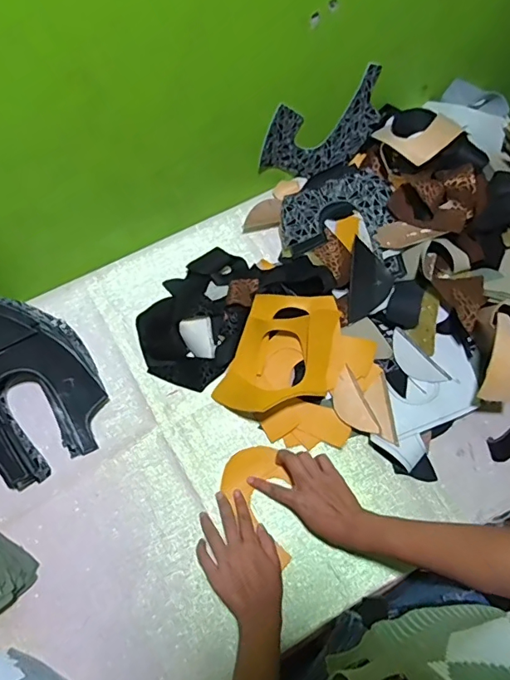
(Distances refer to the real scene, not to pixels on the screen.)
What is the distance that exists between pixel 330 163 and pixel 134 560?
0.662 m

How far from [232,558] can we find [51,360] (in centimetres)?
34.9

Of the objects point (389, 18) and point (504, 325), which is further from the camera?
point (389, 18)

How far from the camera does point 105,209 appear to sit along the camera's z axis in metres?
0.707

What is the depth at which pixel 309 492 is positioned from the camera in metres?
0.592

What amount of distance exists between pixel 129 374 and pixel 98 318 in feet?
0.338

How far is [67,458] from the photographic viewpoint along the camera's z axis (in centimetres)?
66.9

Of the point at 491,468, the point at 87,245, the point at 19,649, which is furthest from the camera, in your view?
the point at 87,245

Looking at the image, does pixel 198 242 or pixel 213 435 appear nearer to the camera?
pixel 213 435

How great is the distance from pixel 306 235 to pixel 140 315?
281 mm

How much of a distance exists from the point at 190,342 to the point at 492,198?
48.5 centimetres

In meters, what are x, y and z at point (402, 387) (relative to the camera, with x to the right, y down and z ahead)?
(0.210, 0.068, 0.681)

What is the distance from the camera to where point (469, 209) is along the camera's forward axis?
2.351 feet

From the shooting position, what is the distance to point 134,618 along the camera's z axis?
0.593m

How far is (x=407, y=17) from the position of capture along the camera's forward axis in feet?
2.331

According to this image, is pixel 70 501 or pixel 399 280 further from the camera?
pixel 399 280

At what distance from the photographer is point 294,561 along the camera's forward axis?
61.3cm

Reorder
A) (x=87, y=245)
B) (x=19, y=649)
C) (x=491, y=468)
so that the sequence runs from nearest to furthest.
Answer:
(x=19, y=649) → (x=491, y=468) → (x=87, y=245)

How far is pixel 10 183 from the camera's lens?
23.82 inches

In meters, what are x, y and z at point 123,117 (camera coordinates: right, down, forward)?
(-0.150, -0.254, 0.587)

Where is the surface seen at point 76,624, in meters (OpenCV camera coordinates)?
(-0.219, 0.351, 0.594)

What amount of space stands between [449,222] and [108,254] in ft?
1.715

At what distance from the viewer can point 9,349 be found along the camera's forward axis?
2.134 feet
